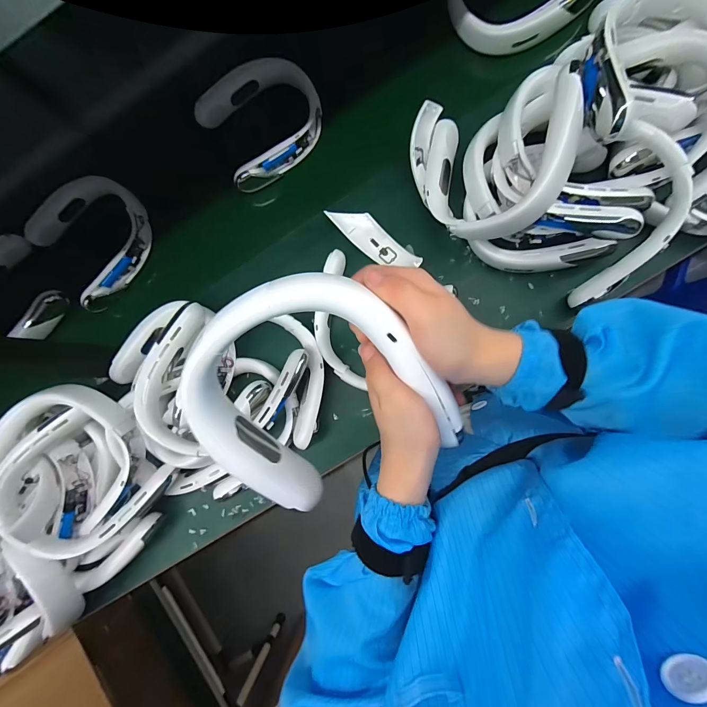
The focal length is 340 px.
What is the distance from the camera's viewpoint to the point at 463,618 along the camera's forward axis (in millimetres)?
222

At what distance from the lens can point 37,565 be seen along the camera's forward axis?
49.4 centimetres

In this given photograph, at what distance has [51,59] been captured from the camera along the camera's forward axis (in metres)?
1.090

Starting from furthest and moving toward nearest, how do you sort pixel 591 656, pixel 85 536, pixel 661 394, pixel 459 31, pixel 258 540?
1. pixel 258 540
2. pixel 459 31
3. pixel 85 536
4. pixel 661 394
5. pixel 591 656

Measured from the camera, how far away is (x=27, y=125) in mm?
1010

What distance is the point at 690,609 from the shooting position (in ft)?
0.514

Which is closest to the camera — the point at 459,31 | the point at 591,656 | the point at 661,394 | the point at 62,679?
the point at 591,656

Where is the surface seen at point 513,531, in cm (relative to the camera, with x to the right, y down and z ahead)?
(11.2, 12.5, 23.9)

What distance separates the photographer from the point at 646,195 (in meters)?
0.451

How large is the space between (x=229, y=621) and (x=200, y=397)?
151.4cm

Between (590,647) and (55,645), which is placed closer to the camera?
(590,647)

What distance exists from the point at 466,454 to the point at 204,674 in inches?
44.81

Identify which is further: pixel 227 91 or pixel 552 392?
pixel 227 91

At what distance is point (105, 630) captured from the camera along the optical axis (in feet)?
2.900

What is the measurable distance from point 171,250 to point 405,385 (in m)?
0.642

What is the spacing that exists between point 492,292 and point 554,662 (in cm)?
49.3

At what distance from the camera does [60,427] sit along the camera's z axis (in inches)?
20.29

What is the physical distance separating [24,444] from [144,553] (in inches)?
10.79

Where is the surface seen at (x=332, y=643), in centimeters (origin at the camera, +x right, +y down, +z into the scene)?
(-1.6, 21.2, 25.0)

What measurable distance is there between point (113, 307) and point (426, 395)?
688 mm

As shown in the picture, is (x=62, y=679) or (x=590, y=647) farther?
(x=62, y=679)

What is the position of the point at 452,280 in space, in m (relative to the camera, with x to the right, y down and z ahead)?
(0.166, -0.122, 0.572)

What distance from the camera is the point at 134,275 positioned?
0.656 metres
